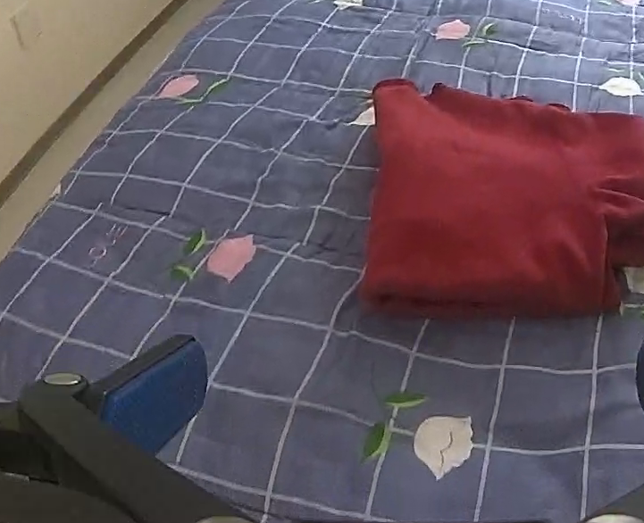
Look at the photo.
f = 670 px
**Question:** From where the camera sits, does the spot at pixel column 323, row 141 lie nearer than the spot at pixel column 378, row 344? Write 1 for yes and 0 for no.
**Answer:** 0

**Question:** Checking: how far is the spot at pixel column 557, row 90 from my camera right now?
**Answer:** 71.1 cm

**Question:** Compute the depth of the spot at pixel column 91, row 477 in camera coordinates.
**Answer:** 7.7 cm

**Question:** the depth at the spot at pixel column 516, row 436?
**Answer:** 44.1 cm

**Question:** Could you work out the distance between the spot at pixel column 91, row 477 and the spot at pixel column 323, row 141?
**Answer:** 61.5 cm

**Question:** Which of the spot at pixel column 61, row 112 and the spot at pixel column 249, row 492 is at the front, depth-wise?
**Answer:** the spot at pixel column 249, row 492

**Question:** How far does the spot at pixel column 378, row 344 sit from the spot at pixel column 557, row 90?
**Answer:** 39.7 cm

